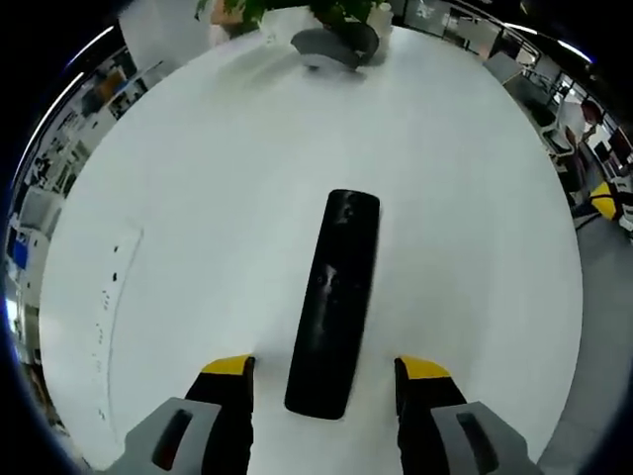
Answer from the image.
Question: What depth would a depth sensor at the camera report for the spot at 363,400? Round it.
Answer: About 4 inches

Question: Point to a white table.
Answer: 198,218

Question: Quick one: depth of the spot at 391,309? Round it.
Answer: About 5 inches

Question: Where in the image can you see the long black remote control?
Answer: 334,302

